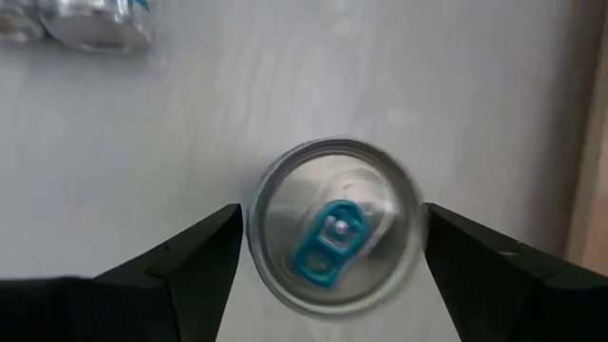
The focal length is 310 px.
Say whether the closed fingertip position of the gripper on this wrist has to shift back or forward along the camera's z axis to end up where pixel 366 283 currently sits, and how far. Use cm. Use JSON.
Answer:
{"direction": "back", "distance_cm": 2.0}

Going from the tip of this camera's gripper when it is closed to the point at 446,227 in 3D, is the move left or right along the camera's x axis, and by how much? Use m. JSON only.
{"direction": "right", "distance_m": 0.030}

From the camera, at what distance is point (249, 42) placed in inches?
8.69

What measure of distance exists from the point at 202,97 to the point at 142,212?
0.284ft

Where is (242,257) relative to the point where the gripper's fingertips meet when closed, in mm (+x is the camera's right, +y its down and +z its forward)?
(-52, 40, 103)

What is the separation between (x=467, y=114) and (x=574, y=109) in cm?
10.7

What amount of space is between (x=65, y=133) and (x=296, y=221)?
0.621 ft

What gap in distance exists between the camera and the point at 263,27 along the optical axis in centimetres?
22.3

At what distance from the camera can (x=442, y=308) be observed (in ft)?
0.774

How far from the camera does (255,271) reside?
0.698ft

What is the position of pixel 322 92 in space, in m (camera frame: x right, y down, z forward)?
(0.015, -0.059, 0.229)

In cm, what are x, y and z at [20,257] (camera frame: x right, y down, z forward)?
(-17.3, 5.3, 18.7)

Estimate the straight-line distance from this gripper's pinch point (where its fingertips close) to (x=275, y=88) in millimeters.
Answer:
141

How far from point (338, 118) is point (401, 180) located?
0.141 metres

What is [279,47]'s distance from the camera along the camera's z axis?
0.225 meters

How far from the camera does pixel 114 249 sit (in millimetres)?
197

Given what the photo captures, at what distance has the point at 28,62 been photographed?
194 millimetres

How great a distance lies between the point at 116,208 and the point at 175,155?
0.165 ft

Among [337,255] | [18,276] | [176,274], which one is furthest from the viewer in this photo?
[18,276]

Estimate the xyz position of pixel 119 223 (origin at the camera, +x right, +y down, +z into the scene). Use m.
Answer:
(-0.119, 0.033, 0.198)

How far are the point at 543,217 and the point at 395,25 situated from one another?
202 millimetres

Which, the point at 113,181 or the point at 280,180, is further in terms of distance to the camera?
the point at 113,181

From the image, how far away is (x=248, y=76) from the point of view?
0.219 metres

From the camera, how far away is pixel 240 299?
210mm

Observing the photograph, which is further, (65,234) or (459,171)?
(459,171)

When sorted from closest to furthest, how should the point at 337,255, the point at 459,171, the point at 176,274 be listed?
the point at 176,274 → the point at 337,255 → the point at 459,171

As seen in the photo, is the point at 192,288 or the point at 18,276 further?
the point at 18,276
